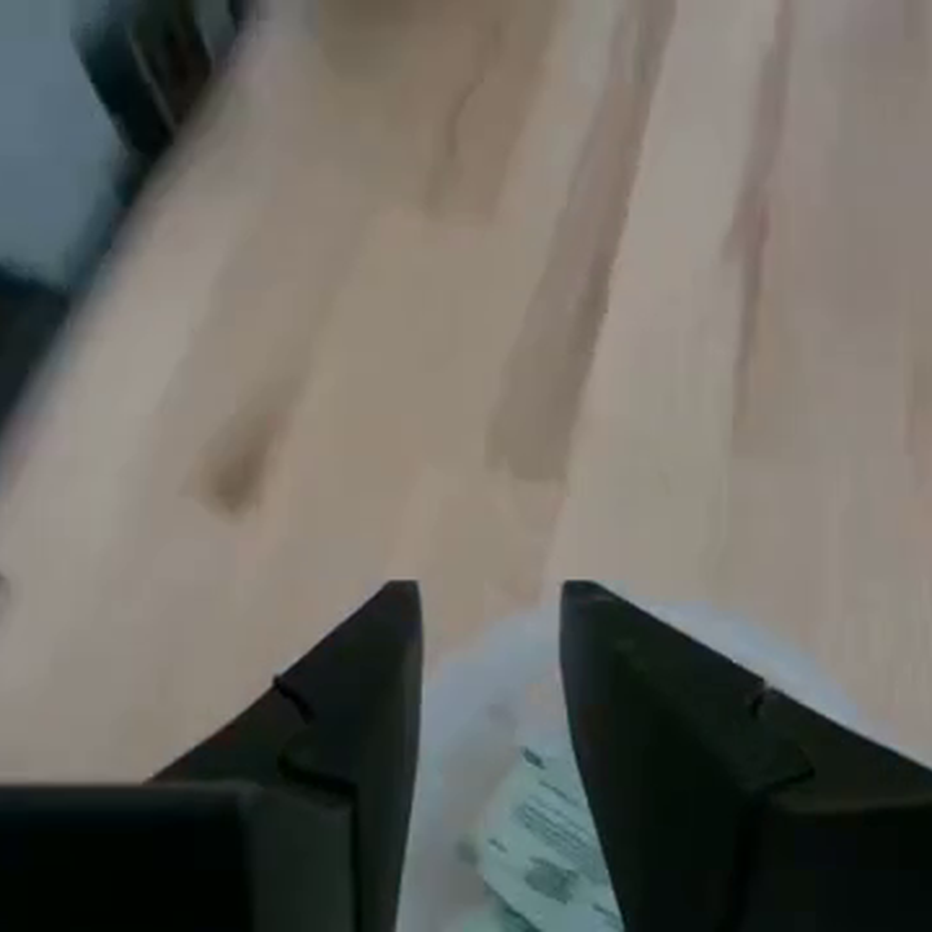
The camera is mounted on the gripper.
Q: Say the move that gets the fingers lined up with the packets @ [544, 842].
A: right 2.3 cm and down 9.7 cm
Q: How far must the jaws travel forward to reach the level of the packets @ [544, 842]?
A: 6.0 cm
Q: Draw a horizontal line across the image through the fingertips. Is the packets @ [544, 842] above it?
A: no
